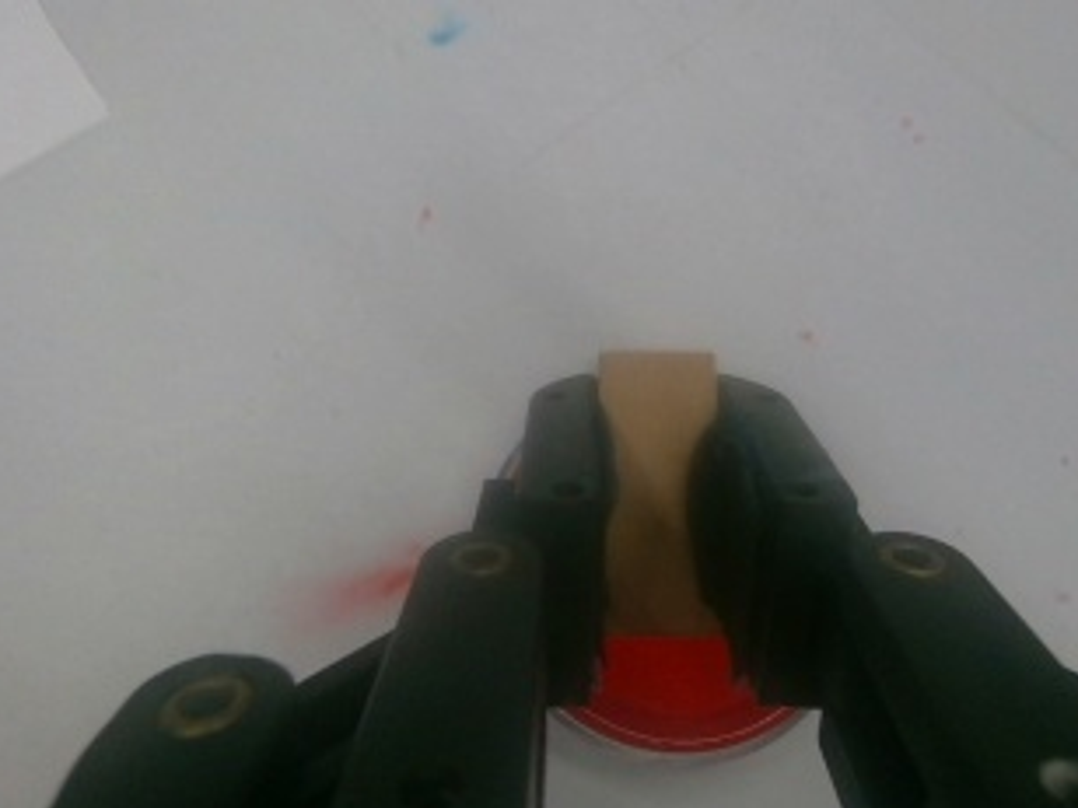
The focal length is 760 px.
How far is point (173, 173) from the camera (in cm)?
18.6
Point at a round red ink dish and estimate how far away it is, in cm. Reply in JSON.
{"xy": [670, 708], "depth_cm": 14.7}
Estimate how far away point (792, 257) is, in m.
0.20
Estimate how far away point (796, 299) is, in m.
0.20
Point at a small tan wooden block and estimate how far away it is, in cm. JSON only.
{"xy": [656, 386], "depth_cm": 10.0}
